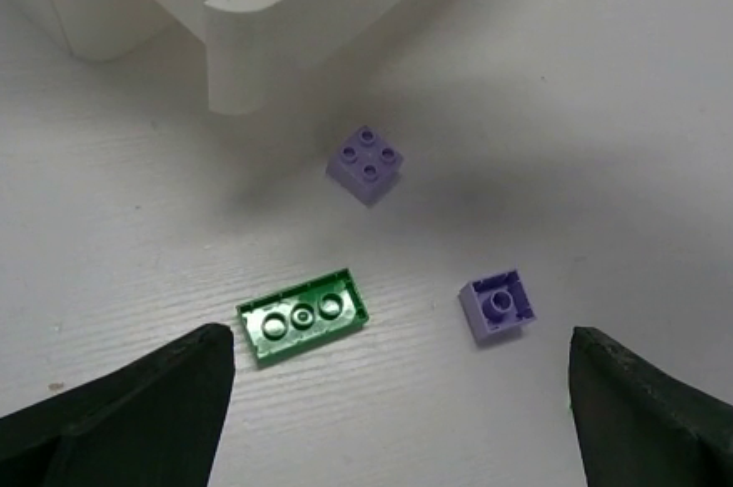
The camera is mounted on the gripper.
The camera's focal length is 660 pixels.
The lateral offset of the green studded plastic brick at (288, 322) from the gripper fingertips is 6.7 centimeters to the left.
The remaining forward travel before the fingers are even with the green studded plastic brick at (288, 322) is 11.7 centimeters.
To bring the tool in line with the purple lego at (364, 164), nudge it left.
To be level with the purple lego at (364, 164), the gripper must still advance 20.1 centimeters.
